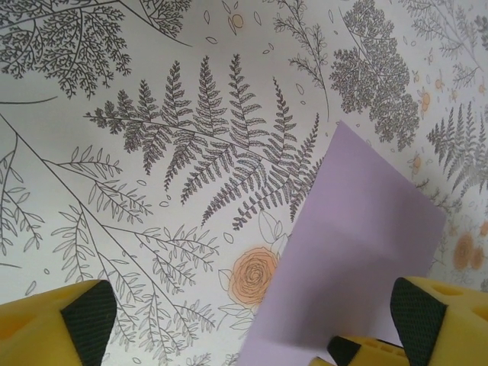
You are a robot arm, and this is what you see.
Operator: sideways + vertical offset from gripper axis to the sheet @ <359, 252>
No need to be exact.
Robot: The gripper should go 0.09 m to the right and 0.09 m down.
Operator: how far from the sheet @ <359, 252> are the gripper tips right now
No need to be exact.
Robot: It's 0.18 m.
